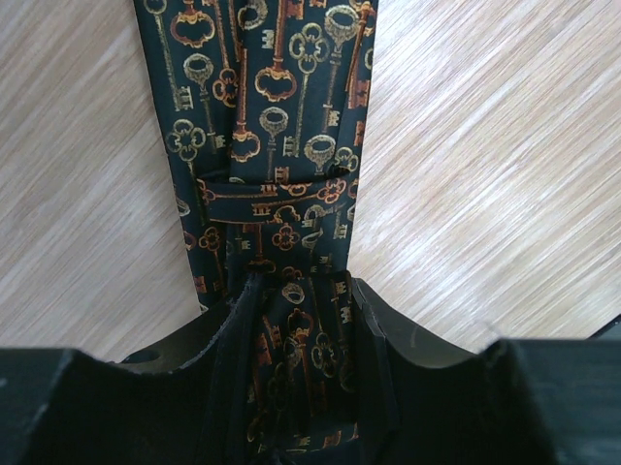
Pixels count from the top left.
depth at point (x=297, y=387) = 11 centimetres
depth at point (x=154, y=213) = 13 centimetres
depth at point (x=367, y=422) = 9 centimetres
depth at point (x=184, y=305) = 15 centimetres
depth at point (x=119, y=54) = 10 centimetres
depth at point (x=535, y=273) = 20 centimetres
